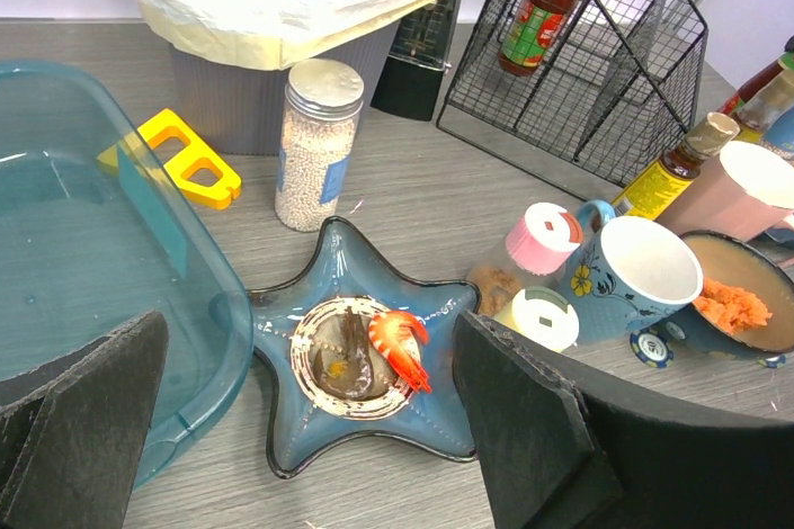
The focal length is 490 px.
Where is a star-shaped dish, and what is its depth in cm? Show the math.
Pixel: (348, 278)
Endpoints: (358, 231), (377, 435)
Apparent size = sqrt((377 - 358)^2 + (435 - 231)^2) = 205 px
True size ≈ 16.7 cm
Distance from the camera = focal length * true size / apparent size = 490 * 16.7 / 205 = 39.9 cm
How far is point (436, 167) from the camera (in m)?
0.543
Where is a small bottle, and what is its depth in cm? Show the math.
Pixel: (672, 171)
Endpoints: (663, 154), (690, 182)
Apparent size = sqrt((690 - 663)^2 + (182 - 154)^2) = 39 px
True size ≈ 3.5 cm
Distance from the camera = focal length * true size / apparent size = 490 * 3.5 / 39 = 44.0 cm
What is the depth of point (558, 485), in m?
0.087
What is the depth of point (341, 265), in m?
0.419
